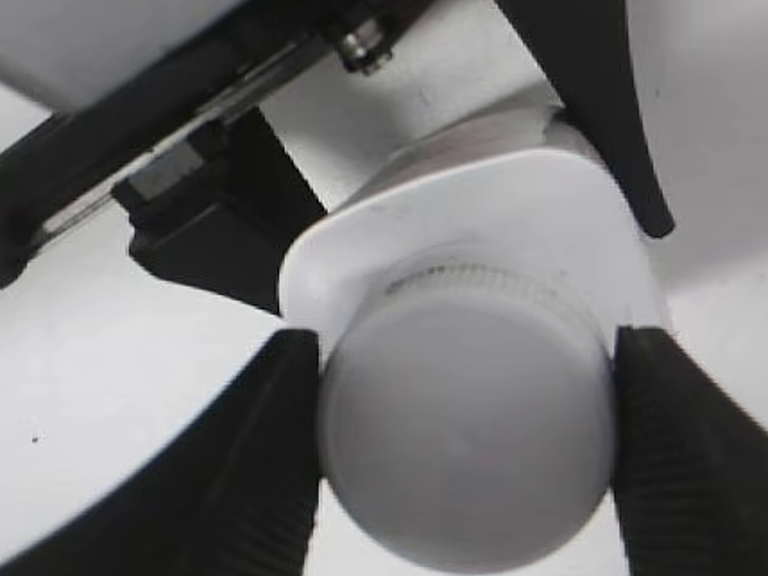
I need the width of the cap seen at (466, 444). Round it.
~3 cm
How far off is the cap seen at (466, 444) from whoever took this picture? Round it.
~10 cm
